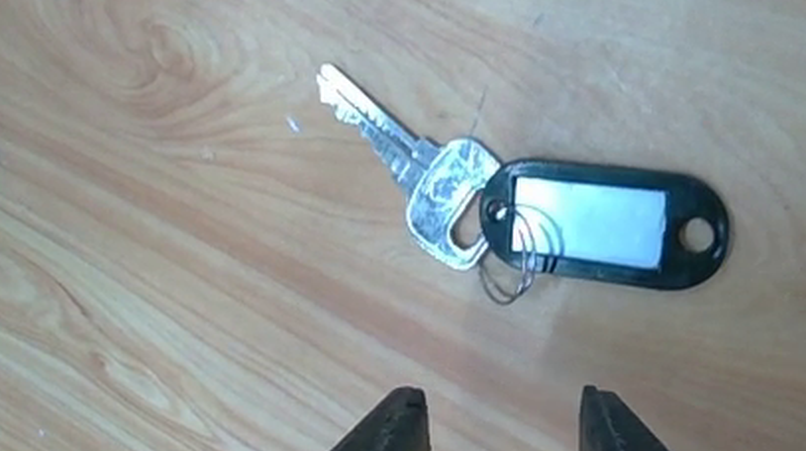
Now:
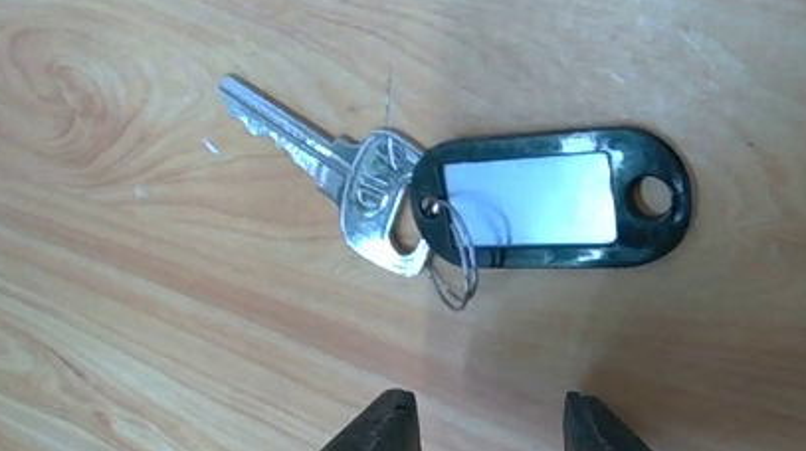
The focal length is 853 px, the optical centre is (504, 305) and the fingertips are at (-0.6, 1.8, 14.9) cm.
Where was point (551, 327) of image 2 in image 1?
[581, 332]
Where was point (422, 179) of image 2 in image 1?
[495, 186]
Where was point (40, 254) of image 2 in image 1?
[78, 191]
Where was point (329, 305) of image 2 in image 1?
[371, 284]
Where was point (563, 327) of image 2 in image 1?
[591, 334]
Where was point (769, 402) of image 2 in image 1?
[757, 422]
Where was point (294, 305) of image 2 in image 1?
[335, 279]
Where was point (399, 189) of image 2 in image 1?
[470, 192]
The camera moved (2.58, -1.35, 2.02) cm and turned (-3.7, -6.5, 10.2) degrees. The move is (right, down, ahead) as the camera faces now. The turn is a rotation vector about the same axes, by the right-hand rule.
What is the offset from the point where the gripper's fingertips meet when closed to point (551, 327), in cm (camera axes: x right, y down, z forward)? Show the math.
Same point in image 1: (581, 332)
Lens distortion: small
Corrected for the turn = (581, 332) rotated by (3.7, 6.5, -10.2) degrees = (678, 254)
Shift in x = 678 - 551 = 127 px
Pixels from centre = 678 - 504 = 174 px
Depth = (focal length × move right - pixels from centre × move ahead) / shift = (853 × 2.58 - 174 × 2.02) / 127 = (2200.74 - 351.48) / 127 = 1849.26 / 127 = 14.6 cm
Right of the camera = (x - centre x) × depth / focal length = (551 - 504) × 14.6 / 853 = 0.8 cm
Down from the camera = (y - centre y) × depth / focal length = (327 - 305) × 14.6 / 853 = 0.4 cm
Offset = (right, down, depth) - fingertips = (0.8, 0.4, 14.6) - (-0.6, 1.8, 14.9) = (1.4, -1.4, -0.3) cm
Is that point where the fingertips would close? maybe
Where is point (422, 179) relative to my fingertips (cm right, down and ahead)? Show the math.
Same point in image 1: (495, 186)
Lens distortion: small
Corrected for the turn = (495, 186) rotated by (3.7, 6.5, -10.2) degrees = (566, 124)
Shift in x = 566 - 422 = 144 px
Pixels from centre = 566 - 504 = 62 px
Depth = (focal length × move right - pixels from centre × move ahead) / shift = (853 × 2.58 - 62 × 2.02) / 144 = (2200.74 - 125.24) / 144 = 2075.5 / 144 = 14.4 cm
Right of the camera = (x - centre x) × depth / focal length = (422 - 504) × 14.4 / 853 = -1.4 cm
Down from the camera = (y - centre y) × depth / focal length = (179 - 305) × 14.4 / 853 = -2.1 cm
Offset = (right, down, depth) - fingertips = (-1.4, -2.1, 14.4) - (-0.6, 1.8, 14.9) = (-0.8, -3.9, -0.5) cm
Is that point where the fingertips would close? no
